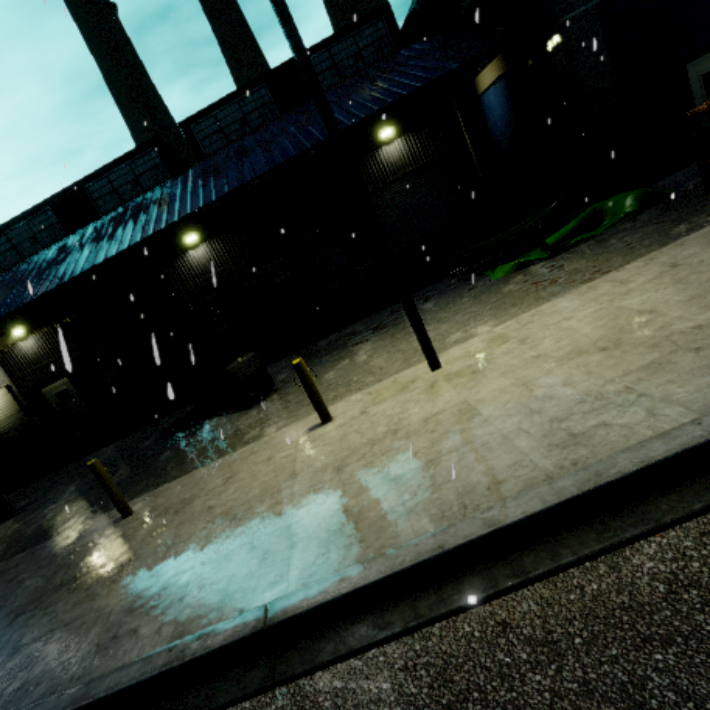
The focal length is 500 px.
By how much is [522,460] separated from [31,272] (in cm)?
2110

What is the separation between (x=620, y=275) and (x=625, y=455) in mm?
5521

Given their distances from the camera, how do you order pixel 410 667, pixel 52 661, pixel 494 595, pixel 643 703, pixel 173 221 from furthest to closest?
pixel 173 221
pixel 52 661
pixel 494 595
pixel 410 667
pixel 643 703

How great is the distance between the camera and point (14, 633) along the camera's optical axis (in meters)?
6.00

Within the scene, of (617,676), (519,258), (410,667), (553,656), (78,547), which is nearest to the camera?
(617,676)

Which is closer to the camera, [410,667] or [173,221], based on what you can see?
[410,667]

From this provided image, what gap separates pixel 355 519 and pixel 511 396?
2.56 m

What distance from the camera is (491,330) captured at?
9233 millimetres

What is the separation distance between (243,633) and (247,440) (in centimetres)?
619

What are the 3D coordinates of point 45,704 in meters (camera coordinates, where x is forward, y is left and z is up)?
(4.24, 2.98, -3.37)

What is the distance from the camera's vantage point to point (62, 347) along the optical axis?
2381mm

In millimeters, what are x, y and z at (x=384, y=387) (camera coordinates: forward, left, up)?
(8872, -499, -617)

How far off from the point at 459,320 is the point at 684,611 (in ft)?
28.5

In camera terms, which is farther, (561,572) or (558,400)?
(558,400)

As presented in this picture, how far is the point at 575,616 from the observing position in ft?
10.9

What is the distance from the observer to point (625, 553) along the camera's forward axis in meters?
3.66

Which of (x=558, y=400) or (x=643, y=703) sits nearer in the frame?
(x=643, y=703)

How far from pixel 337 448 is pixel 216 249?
57.4 ft

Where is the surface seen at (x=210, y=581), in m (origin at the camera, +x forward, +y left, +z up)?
(5.16, 1.60, -2.52)

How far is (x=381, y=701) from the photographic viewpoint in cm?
325

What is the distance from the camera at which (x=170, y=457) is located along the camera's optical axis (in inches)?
460

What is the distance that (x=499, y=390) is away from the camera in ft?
21.8

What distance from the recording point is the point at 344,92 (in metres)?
20.4
